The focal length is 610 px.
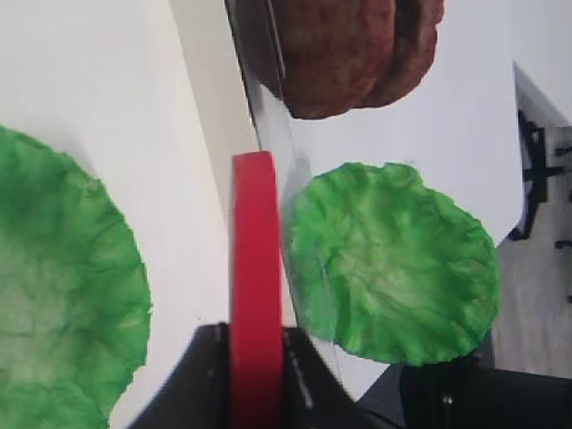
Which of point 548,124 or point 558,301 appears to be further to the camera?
point 558,301

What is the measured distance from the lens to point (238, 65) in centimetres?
26.3

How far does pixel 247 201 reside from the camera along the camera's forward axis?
0.354 feet

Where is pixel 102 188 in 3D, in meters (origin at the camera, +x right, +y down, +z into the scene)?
(-0.064, -0.009, 0.209)

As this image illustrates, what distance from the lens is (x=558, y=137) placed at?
2.81 meters

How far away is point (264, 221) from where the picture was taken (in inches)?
4.17

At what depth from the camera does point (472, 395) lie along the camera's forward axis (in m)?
0.47

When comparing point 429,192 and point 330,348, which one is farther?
point 330,348

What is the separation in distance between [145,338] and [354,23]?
0.472ft

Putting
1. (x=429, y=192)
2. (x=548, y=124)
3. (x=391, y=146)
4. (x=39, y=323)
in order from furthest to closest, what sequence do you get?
(x=548, y=124), (x=391, y=146), (x=429, y=192), (x=39, y=323)

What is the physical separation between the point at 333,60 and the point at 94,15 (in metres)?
0.10

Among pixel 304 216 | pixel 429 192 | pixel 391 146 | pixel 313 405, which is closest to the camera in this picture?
pixel 313 405

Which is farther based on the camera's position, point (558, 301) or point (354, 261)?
point (558, 301)

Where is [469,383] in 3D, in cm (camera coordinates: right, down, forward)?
(13.8, 12.8, 47.5)

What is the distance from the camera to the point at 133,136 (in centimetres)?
24.9

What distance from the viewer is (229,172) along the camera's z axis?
11.09 inches

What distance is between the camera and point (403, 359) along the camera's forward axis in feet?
1.11

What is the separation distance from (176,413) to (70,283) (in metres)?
0.13

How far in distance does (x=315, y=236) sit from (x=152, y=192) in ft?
0.34

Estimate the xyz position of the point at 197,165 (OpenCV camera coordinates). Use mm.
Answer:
(-40, -22, 276)

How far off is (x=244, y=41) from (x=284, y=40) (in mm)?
20

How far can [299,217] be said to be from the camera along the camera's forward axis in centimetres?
32.4

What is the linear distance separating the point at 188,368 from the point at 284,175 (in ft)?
0.77
